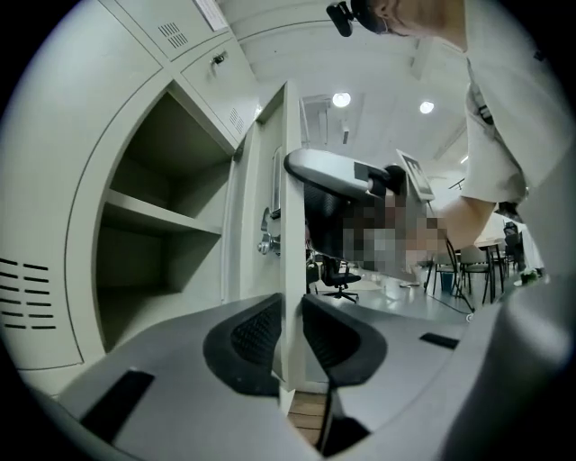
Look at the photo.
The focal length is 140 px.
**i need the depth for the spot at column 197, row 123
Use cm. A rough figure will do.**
approx. 23 centimeters

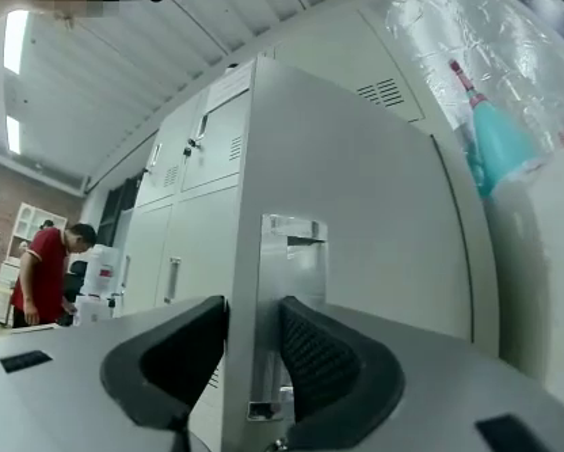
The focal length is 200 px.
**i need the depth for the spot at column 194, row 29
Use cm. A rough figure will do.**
approx. 105 centimeters

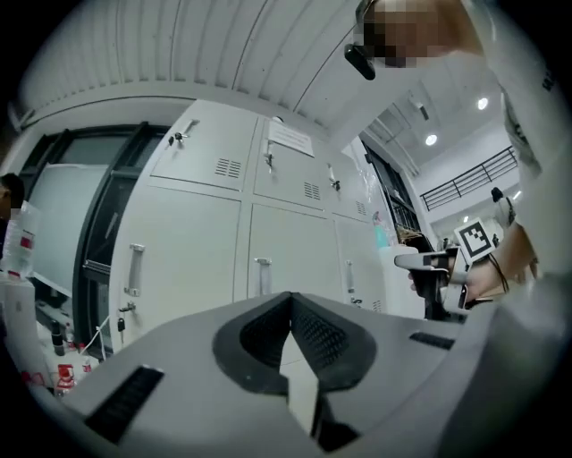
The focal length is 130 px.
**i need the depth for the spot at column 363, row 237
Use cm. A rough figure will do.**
approx. 54 centimeters

